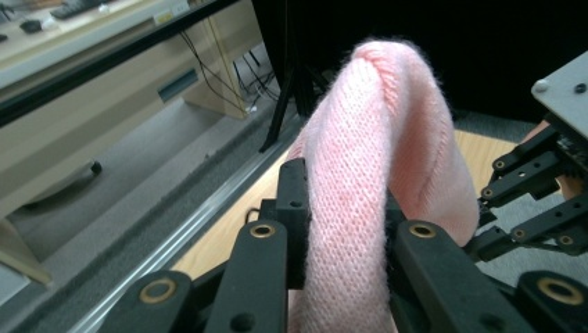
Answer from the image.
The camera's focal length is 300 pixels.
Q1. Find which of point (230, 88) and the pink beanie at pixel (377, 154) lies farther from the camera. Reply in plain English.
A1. Point (230, 88) is the more distant one.

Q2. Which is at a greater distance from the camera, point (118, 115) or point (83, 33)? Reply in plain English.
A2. It's point (118, 115).

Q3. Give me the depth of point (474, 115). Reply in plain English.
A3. Looks like 50.6 in.

